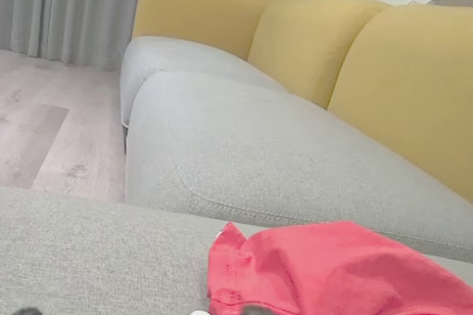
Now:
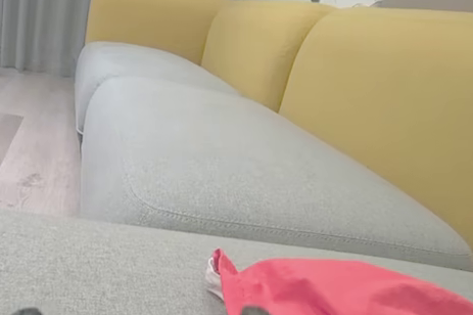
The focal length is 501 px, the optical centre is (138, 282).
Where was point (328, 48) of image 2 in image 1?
[381, 46]
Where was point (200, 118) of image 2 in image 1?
[249, 113]
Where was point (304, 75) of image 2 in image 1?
[356, 72]
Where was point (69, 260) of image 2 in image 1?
[131, 242]
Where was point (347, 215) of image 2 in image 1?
[399, 213]
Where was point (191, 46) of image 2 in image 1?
[238, 42]
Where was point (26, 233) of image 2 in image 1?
[87, 216]
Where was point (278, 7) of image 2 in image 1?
[330, 3]
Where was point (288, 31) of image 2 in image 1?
[340, 27]
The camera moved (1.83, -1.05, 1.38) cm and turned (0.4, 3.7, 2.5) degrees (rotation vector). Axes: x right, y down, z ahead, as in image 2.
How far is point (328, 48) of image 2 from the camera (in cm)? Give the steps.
Same point in image 1: (381, 46)
Lens distortion: too large to triangulate
Estimated depth ~ 137.2 cm
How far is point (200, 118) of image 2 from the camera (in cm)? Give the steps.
Same point in image 1: (249, 113)
Lens distortion: small
Corrected for the turn = (249, 113) rotated by (-0.4, -3.7, -2.5) degrees = (208, 115)
Parallax in x = 208 - 200 = 8 px, too small to triangulate
Estimated depth ~ 102.5 cm
